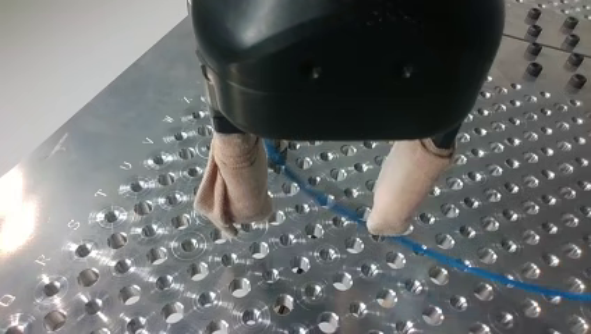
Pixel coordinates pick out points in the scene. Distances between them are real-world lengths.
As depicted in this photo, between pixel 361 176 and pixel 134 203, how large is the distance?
117mm

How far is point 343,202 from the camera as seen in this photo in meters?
0.217

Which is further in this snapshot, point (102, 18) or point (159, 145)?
point (102, 18)

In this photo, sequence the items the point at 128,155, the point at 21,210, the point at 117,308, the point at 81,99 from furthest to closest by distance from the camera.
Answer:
the point at 81,99 → the point at 128,155 → the point at 21,210 → the point at 117,308

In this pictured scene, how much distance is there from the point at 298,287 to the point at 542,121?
0.199 m

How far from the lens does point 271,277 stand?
18.7 cm

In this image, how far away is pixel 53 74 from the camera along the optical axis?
0.266 meters

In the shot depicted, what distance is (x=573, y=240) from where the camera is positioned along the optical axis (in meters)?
0.213

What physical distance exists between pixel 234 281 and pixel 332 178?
7.8 cm

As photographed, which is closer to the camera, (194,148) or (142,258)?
(142,258)

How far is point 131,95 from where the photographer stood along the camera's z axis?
10.16 inches

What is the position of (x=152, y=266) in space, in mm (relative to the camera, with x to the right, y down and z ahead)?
(-65, 38, 186)

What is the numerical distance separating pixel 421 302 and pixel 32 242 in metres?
0.173

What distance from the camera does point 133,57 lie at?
0.290m

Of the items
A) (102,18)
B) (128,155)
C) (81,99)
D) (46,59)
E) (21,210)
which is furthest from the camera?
(102,18)

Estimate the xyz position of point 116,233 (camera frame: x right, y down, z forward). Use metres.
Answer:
(-0.084, 0.024, 0.195)

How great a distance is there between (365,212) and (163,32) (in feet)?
0.662

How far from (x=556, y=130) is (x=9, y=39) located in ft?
1.202

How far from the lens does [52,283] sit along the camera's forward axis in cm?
17.7

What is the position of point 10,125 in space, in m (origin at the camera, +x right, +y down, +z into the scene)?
(-0.160, -0.030, 0.234)

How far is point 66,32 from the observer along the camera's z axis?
296 millimetres

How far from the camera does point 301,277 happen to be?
0.188 metres

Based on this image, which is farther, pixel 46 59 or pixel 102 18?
pixel 102 18
